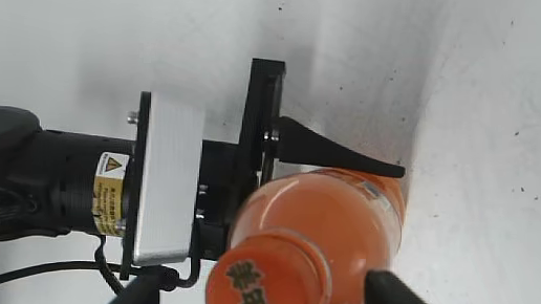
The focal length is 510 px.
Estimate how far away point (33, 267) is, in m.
0.439
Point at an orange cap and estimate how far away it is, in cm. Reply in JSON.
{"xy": [266, 287], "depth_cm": 13.2}
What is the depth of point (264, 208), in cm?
18.4
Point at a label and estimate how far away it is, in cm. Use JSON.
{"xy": [110, 173], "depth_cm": 28.0}
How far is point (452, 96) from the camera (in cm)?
33.3
